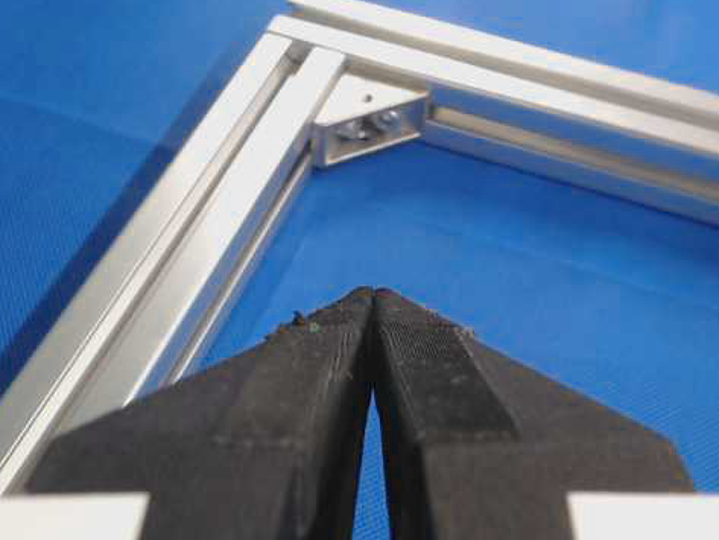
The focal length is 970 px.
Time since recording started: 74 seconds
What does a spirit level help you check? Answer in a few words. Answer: Whether a surface is level
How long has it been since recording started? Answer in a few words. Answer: 74 seconds
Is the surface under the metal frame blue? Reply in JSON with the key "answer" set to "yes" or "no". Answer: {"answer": "yes"}
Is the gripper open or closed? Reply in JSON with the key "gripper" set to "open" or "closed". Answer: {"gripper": "closed"}
Could you estimate how much farther the point at (x=503, y=34) is from the camera than the point at (x=107, y=508)? Answer: approx. 31.0 cm
Of the two, the blue mat @ (x=75, y=88) and the point at (x=164, y=486), which is closest to the camera? Answer: the point at (x=164, y=486)
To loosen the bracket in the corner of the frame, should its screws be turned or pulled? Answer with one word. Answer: Turned
What is the distance between the camera and the corner bracket @ (x=370, y=120)? Answer: approx. 32.1 cm
